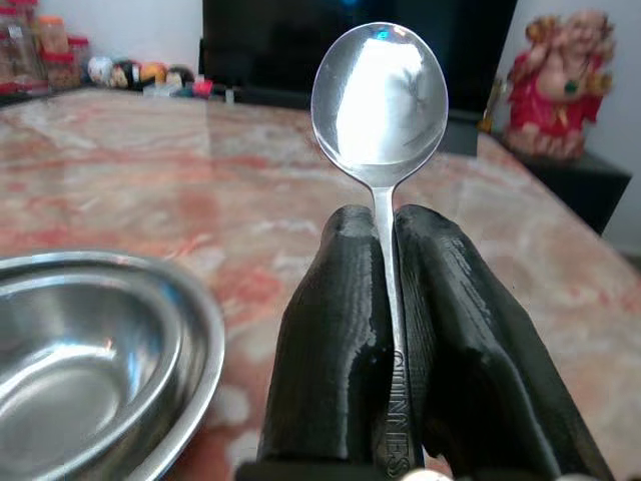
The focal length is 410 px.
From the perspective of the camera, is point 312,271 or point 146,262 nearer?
point 312,271

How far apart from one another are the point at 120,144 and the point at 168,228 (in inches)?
10.70

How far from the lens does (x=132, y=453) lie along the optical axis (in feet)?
0.465

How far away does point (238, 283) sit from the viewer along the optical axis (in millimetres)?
302

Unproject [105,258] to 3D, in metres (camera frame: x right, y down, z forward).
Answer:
(-0.124, 0.015, 0.234)

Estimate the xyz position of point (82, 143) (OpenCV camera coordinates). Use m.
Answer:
(-0.324, -0.122, 0.555)

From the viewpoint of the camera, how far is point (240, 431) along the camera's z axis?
7.73 inches

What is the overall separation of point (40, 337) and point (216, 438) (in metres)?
0.100

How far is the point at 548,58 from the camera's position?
4.339 feet

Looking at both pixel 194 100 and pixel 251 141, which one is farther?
pixel 194 100

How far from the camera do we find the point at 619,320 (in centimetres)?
30.7

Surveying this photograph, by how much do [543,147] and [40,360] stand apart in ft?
5.049

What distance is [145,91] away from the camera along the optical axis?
4.443ft

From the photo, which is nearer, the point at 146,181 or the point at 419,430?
the point at 419,430

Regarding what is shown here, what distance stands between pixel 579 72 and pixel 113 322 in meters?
1.573

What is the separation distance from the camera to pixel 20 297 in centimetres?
20.3

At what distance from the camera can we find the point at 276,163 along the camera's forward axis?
1.806 ft

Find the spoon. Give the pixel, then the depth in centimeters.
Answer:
[381,95], 12.1 centimeters
